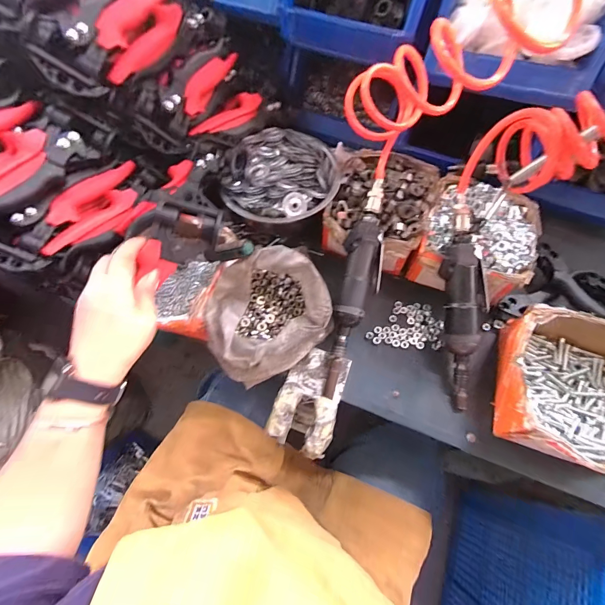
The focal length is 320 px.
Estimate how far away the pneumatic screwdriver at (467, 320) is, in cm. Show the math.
Opposite edges: (455, 205), (466, 409)
True size across the view ≈ 26.2 cm
Apparent size = √((466 − 455)² + (409 − 205)²) = 204 px
Depth = focal length × true size / apparent size = 320 × 26.2 / 204 = 41.1 cm
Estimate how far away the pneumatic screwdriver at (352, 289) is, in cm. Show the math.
Opposite edges: (379, 179), (328, 398)
True size across the view ≈ 29.7 cm
Apparent size = √((379 − 328)² + (398 − 179)²) = 225 px
Depth = focal length × true size / apparent size = 320 × 29.7 / 225 = 42.2 cm
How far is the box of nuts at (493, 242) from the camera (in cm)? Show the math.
Opposite edges: (425, 228), (536, 261)
True size across the view ≈ 16.6 cm
Apparent size = √((536 − 425)² + (261 − 228)²) = 116 px
Depth = focal length × true size / apparent size = 320 × 16.6 / 116 = 45.8 cm
